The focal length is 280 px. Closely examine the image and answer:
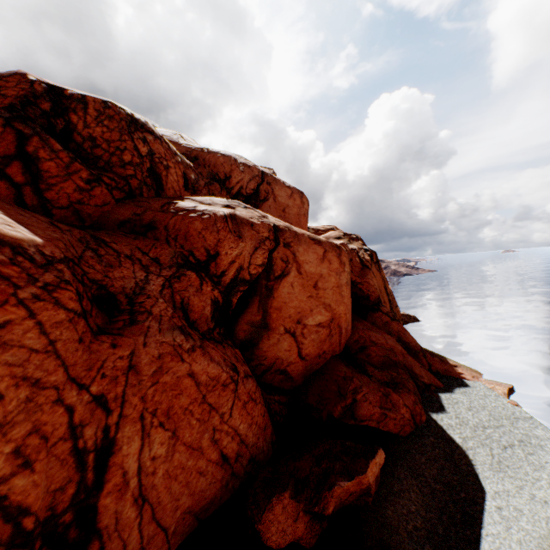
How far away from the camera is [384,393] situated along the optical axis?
16.8 m

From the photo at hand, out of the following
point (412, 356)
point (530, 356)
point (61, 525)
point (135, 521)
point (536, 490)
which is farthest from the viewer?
point (530, 356)

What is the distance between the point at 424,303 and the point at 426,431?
54327mm

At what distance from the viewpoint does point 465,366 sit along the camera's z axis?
26.8 meters

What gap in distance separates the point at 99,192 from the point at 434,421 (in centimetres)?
2295

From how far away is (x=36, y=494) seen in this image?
6.42 metres

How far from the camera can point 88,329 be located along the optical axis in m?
8.59

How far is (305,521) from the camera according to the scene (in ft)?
29.8

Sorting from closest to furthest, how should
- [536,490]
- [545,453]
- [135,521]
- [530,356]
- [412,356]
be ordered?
1. [135,521]
2. [536,490]
3. [545,453]
4. [412,356]
5. [530,356]

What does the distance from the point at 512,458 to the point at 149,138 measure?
27771 mm

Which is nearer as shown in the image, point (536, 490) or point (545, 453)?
point (536, 490)

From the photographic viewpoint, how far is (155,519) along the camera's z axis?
8867 mm

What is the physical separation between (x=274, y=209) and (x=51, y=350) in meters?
27.9

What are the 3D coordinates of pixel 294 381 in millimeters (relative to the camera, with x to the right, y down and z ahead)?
(1300, 7134, 18484)

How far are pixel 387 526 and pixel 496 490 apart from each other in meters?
6.33

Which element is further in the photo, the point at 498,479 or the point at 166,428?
the point at 498,479

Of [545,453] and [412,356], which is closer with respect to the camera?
[545,453]

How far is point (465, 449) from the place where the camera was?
14688mm

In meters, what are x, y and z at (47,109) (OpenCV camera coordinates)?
(-11.52, -8.38, 13.94)

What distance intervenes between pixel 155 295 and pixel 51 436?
5804 mm

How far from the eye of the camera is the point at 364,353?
2025cm

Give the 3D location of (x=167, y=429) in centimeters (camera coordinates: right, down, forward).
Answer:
(-382, 547, 975)

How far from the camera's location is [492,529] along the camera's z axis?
35.1 feet
